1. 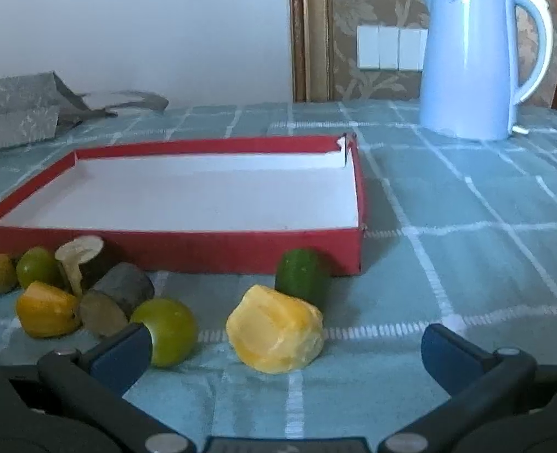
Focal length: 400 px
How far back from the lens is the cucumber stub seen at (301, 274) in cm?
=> 22.1
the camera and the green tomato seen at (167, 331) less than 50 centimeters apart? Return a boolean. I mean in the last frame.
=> true
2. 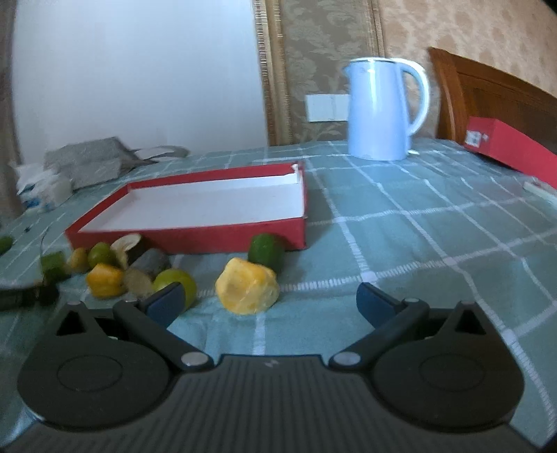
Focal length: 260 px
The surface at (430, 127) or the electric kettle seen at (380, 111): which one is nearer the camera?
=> electric kettle seen at (380, 111)
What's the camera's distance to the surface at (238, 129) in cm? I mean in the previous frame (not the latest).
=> 58.8
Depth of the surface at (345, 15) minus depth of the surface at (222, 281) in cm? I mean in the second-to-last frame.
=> 47.0
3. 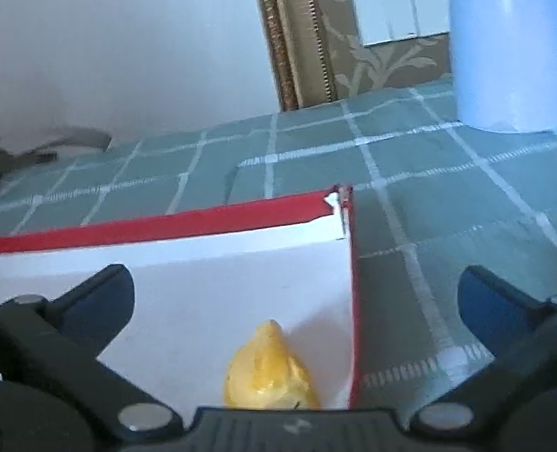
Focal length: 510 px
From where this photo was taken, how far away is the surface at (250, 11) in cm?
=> 76.4
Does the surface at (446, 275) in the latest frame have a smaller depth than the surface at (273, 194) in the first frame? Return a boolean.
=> true
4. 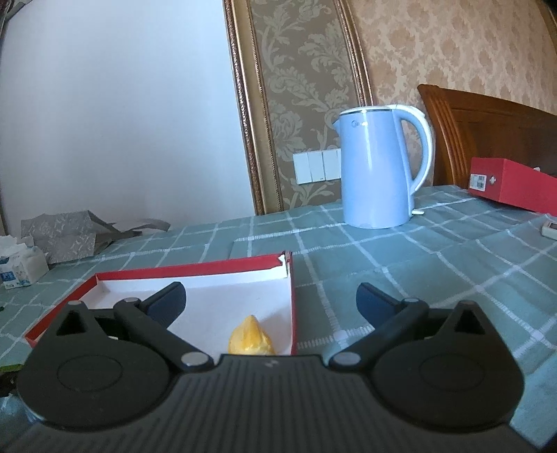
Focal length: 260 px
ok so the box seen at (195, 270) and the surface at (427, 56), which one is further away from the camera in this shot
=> surface at (427, 56)
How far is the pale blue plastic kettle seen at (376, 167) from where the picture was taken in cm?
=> 45.4
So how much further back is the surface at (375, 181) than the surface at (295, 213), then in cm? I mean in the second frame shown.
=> 8.8
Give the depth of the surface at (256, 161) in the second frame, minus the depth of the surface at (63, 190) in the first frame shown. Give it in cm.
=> 18.1
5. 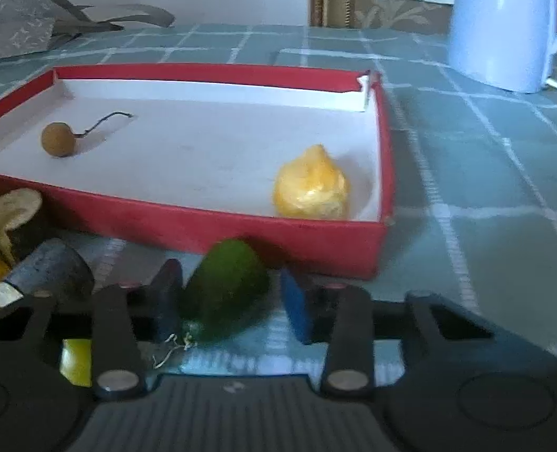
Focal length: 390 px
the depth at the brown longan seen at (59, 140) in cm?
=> 24.4
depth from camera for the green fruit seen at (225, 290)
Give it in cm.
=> 13.0
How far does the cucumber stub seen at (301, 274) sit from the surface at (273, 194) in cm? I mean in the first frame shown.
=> 16.1
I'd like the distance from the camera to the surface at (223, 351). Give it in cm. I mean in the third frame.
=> 26.3
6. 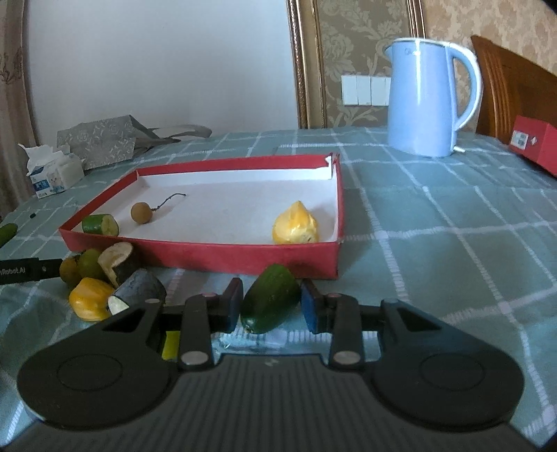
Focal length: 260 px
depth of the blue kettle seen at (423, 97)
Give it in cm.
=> 38.4
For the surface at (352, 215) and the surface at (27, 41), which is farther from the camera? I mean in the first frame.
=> surface at (27, 41)
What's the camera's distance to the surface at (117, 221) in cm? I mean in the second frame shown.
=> 36.4
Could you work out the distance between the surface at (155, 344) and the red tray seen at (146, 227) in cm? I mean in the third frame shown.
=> 10.3
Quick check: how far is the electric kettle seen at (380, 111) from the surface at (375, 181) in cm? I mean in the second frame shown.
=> 19.8
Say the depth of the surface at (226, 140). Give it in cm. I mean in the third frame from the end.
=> 80.1
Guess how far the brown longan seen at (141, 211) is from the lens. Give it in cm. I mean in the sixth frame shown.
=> 28.1
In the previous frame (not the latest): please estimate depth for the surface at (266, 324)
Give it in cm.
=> 16.5
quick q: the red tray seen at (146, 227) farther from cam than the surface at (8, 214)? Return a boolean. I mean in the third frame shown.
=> false
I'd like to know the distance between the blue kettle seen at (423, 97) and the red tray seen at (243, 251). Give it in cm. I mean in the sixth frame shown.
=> 44.3
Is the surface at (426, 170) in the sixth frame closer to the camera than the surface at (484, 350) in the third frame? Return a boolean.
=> false
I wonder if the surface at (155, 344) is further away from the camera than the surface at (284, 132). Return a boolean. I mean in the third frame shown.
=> false
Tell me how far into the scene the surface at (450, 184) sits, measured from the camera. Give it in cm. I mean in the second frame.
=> 36.9
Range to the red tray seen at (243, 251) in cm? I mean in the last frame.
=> 18.8
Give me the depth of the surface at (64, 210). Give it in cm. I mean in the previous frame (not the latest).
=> 18.7
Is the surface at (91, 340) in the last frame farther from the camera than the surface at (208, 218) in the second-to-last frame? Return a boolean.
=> false
